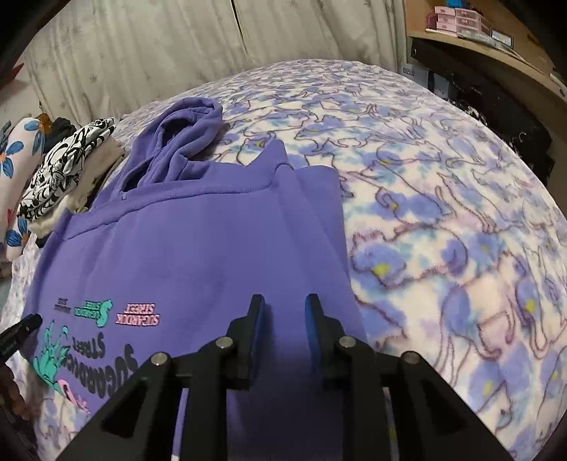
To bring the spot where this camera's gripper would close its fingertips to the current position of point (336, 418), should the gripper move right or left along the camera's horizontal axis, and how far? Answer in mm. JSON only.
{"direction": "right", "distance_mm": 25}

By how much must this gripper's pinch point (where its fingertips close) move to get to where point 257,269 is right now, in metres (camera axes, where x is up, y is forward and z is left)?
(0.020, 0.013, 0.019)

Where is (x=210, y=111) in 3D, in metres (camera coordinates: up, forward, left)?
(0.263, 0.353, 0.147)

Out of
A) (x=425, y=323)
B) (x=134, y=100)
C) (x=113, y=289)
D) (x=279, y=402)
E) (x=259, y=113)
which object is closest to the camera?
(x=279, y=402)

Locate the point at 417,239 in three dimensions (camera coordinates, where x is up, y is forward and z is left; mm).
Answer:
(5, 170, -119)

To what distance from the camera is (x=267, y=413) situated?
0.086m

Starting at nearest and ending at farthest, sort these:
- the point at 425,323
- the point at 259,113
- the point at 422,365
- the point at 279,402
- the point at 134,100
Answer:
the point at 422,365, the point at 279,402, the point at 425,323, the point at 259,113, the point at 134,100

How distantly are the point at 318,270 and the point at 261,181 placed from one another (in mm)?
111

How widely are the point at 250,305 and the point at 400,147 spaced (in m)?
0.296

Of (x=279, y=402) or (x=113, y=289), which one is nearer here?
(x=279, y=402)

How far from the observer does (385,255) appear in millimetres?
165

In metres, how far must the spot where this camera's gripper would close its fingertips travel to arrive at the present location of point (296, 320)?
0.016

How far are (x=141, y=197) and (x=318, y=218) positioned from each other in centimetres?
21.2

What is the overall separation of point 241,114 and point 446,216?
42.6 centimetres

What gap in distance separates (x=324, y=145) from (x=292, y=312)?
0.253m

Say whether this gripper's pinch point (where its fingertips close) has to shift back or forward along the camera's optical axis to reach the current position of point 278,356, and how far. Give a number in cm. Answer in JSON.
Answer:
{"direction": "back", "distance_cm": 2.5}

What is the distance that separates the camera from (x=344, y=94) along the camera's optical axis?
16.16 inches

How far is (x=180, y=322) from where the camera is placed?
12.4 cm

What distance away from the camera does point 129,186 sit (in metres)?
0.284

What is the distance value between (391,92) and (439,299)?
546mm

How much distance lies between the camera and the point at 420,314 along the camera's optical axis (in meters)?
0.128

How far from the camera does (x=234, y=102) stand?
0.471 meters

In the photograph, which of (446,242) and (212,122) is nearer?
(446,242)

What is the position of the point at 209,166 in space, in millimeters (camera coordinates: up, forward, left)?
(105, 266, 100)

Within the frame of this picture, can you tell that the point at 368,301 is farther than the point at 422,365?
Yes

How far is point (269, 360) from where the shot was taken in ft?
0.337

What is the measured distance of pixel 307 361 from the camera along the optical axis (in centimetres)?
10.1
